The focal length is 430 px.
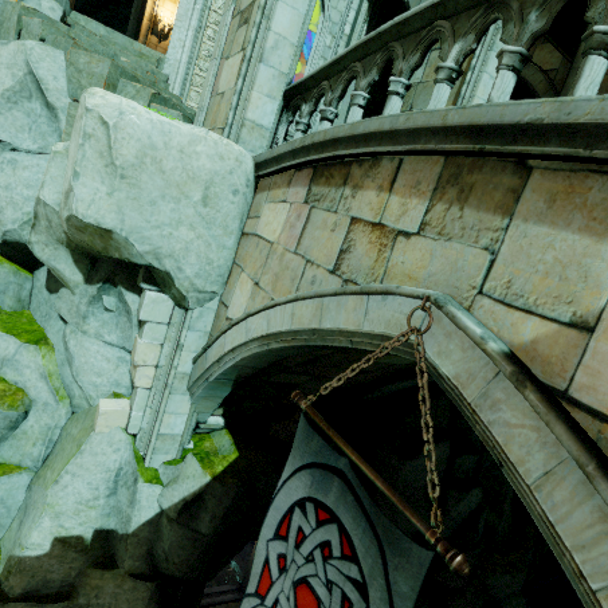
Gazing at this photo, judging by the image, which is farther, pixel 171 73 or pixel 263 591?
pixel 171 73

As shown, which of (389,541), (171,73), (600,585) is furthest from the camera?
(171,73)

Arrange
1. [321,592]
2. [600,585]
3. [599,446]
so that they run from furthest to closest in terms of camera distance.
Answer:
1. [321,592]
2. [599,446]
3. [600,585]

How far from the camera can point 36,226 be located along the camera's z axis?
7.12 meters

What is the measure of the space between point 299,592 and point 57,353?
6.92m

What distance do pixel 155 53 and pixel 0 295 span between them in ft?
23.9

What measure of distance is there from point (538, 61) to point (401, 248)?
46.8ft

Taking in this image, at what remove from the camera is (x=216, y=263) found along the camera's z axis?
22.1 feet

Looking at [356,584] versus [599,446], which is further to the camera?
[356,584]

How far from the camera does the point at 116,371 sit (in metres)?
7.90

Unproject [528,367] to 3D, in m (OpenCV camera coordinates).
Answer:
(1.33, 0.37, 2.53)

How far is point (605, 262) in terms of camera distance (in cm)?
227

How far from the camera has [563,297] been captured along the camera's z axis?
243cm

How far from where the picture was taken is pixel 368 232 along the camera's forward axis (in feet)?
13.4

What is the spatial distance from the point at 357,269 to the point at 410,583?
2521mm

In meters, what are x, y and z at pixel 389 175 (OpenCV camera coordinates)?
(0.80, -1.20, 3.96)

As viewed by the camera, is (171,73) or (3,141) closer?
(3,141)

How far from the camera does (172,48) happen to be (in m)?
10.9

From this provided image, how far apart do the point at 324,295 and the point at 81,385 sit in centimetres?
592

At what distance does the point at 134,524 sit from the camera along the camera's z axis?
7531mm

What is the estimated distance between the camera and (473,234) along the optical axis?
3.04 metres

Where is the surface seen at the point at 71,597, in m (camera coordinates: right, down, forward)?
(-4.02, 5.08, 7.59)

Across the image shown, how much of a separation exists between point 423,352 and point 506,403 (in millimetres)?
651
